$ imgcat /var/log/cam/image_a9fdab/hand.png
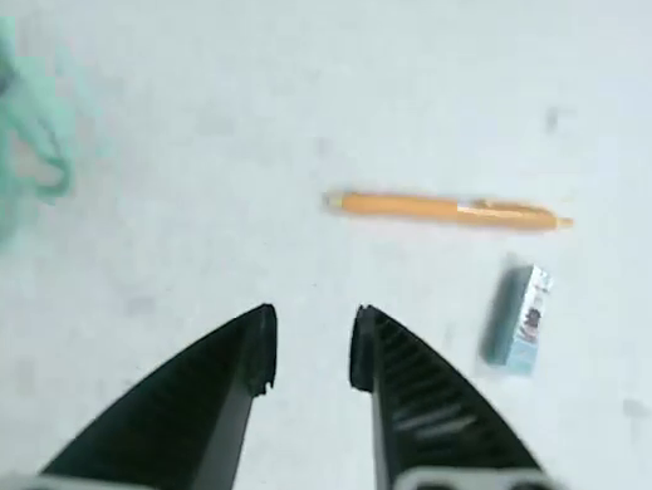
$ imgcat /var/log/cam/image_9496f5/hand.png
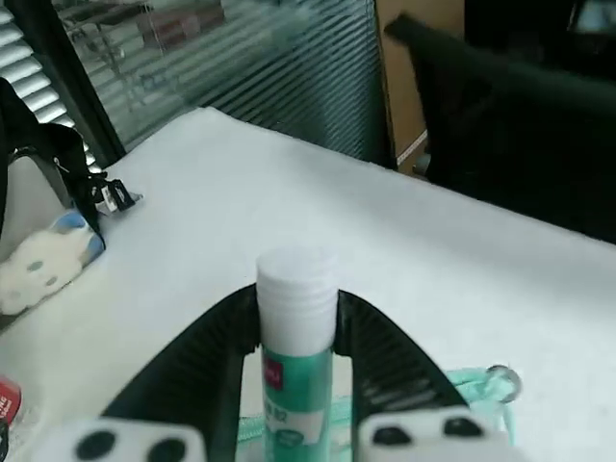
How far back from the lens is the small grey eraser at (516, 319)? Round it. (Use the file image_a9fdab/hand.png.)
33 cm.
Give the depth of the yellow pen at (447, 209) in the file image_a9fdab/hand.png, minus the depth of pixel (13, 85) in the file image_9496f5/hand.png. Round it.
-26 cm.
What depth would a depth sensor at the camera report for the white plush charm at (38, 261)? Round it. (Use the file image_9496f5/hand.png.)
49 cm.
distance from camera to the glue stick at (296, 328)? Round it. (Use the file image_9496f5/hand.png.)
12 cm.
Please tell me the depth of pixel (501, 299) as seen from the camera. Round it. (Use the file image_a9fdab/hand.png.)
34 cm.
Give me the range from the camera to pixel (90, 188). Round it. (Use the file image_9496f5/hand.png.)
54 cm.
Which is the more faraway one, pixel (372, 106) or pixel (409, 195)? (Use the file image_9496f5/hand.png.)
Pixel (372, 106).
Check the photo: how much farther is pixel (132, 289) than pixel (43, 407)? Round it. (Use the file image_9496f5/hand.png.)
10 cm.
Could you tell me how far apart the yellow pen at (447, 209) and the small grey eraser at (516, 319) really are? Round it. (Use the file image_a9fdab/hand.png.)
7 cm.
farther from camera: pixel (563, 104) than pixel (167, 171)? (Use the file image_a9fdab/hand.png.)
Yes.
